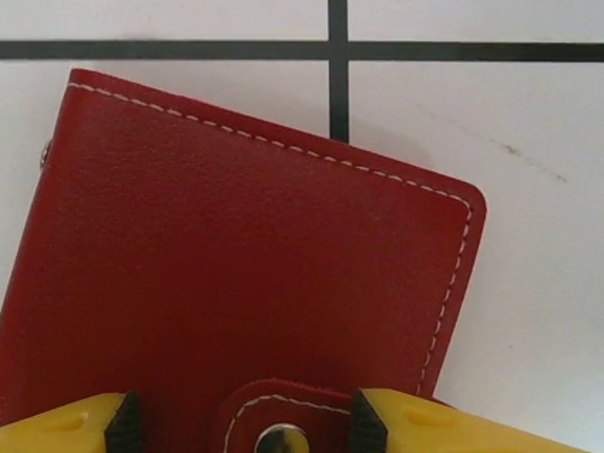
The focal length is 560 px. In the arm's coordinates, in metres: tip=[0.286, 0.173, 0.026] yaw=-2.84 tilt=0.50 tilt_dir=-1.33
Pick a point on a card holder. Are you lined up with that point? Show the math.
Card holder: pixel (232, 281)
Where the gripper would land: (244, 421)
Offset right in the picture ≈ -0.002 m
Offset up in the picture ≈ 0.024 m
Picture right, in the arm's axes = (cos(yaw), sin(yaw)) = (cos(-2.84), sin(-2.84)) = (-0.955, -0.297)
Picture up, in the arm's axes = (-sin(yaw), cos(yaw)) = (0.297, -0.955)
Move = offset right × picture right + offset up × picture up = -0.002 × (-0.955, -0.297) + 0.024 × (0.297, -0.955) = (0.009, -0.022) m
Target = tip + move = (0.286, 0.173) + (0.009, -0.022) = (0.295, 0.151) m
Distance to move = √(0.009² + (-0.022)²) = 0.024 m
Lined up (within 0.02 m)? 0.024 ≥ 0.02, so no
